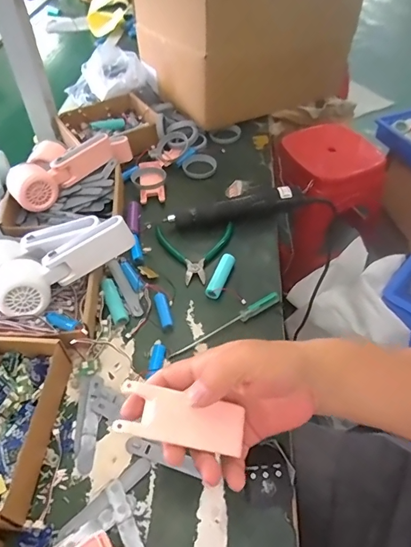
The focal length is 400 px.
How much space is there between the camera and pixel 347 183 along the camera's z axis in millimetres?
1335

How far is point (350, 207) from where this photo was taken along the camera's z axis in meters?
1.49

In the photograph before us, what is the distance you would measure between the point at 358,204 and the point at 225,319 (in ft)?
3.77

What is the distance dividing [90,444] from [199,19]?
0.62 meters

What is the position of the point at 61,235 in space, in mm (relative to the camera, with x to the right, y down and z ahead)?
(-177, -48, 484)

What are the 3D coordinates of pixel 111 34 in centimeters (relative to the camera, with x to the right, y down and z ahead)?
(-26.9, -68.4, 110.3)

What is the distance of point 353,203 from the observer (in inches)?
57.37

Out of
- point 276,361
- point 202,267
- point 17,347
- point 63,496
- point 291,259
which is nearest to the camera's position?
point 276,361

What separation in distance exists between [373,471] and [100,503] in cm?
34.9

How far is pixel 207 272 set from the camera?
0.55 m

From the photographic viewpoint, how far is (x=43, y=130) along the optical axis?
72.0cm

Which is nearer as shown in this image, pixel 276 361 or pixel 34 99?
pixel 276 361

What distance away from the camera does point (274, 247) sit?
553mm

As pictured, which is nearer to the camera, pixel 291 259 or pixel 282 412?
pixel 282 412

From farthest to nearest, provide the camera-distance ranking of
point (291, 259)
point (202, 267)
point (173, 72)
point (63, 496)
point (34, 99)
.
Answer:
point (291, 259) → point (173, 72) → point (34, 99) → point (202, 267) → point (63, 496)

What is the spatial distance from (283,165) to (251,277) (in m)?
0.87

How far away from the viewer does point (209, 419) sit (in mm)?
331

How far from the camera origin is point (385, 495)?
1.702 feet

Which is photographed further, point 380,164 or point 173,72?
point 380,164

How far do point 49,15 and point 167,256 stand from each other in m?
1.16

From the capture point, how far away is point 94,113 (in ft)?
2.51

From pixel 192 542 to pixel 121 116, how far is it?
689 mm

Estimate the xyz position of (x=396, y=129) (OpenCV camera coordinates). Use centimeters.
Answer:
(67.5, -51.2, 141.1)
